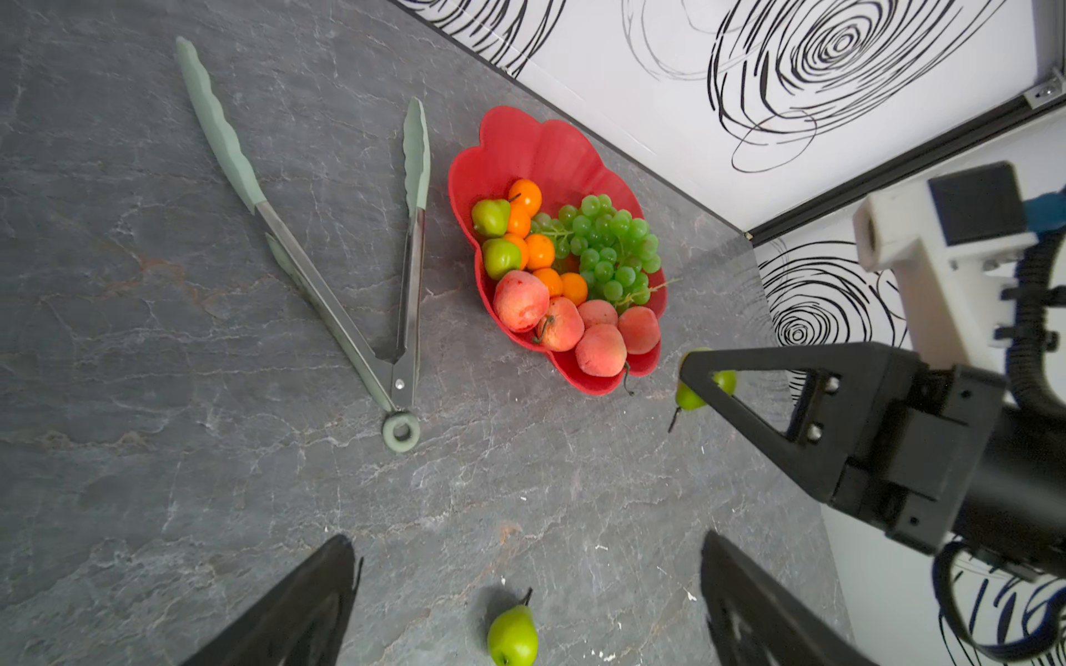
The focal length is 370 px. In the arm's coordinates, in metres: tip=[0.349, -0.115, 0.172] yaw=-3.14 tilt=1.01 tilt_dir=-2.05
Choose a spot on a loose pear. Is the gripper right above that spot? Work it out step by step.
Loose pear: pixel (512, 634)
Going straight down, the gripper lands at: (355, 523)
Error right in the image ≈ 0.095 m
Error up in the image ≈ -0.061 m
Image right, in the arm's axes = (cos(yaw), sin(yaw)) = (cos(-3.14), sin(-3.14)) = (-1.000, -0.002)
Image up, in the arm's axes = (-sin(yaw), cos(yaw)) = (0.002, -1.000)
Move = error right * image right + error up * image up = 0.095 * (-1.000, -0.002) + (-0.061) * (0.002, -1.000) = (-0.095, 0.061) m
Goal = tip + move = (0.349, -0.115) + (-0.095, 0.061) = (0.254, -0.054) m
Length of the move = sqrt((-0.095)^2 + 0.061^2) = 0.113 m
Lined up (within 0.02 m)? 0.113 >= 0.02, so no
